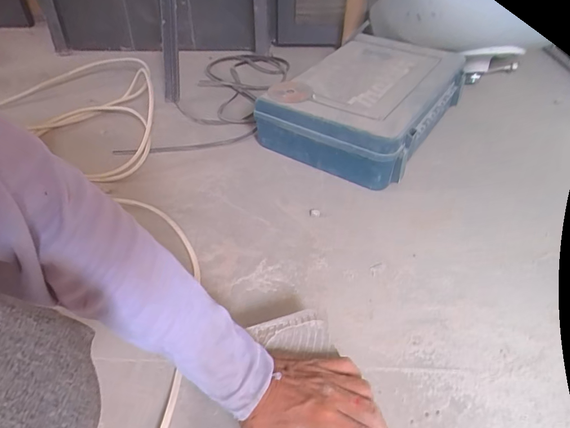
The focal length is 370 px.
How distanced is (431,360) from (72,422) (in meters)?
0.42

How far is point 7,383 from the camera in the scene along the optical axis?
139 millimetres

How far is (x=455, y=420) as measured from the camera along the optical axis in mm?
418

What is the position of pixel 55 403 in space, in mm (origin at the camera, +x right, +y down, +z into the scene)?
(-94, 77, 152)

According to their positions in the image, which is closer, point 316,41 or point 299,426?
point 299,426

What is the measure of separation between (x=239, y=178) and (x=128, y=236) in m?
0.48

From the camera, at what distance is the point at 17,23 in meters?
1.30

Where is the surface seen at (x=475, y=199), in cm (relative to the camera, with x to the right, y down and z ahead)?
(34.0, -2.6, 66.5)

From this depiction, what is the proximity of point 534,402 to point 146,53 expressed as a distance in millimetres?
1199

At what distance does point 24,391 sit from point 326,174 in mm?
648

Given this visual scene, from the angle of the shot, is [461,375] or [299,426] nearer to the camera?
[299,426]

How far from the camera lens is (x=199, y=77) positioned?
1049 millimetres

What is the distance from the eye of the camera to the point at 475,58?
943mm

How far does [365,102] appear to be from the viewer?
73.4cm

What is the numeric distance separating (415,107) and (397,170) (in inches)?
5.20

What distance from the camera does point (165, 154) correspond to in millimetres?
792

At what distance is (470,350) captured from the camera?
18.65 inches

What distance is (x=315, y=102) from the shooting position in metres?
0.73

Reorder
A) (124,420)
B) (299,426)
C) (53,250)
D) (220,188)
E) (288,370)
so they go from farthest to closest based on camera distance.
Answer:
(220,188) > (124,420) > (288,370) > (299,426) > (53,250)

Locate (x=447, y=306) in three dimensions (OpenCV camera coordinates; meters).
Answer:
(0.228, 0.129, 0.523)

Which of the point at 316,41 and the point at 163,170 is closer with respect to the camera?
the point at 163,170

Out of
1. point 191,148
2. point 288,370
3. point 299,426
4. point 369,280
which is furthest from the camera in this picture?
point 191,148

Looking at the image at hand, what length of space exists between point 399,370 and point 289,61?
3.060 feet
